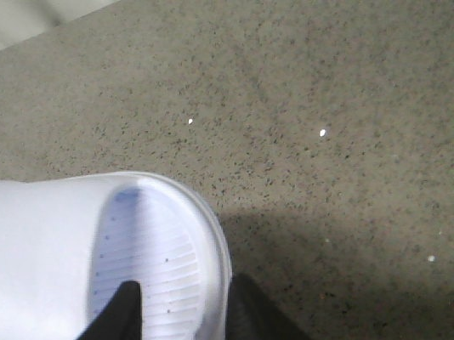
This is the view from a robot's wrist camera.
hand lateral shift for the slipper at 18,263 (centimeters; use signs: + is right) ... -7
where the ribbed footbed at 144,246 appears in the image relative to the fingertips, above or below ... above
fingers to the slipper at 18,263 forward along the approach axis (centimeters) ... 5
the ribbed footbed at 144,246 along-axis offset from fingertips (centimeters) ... 6
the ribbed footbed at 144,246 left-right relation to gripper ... left
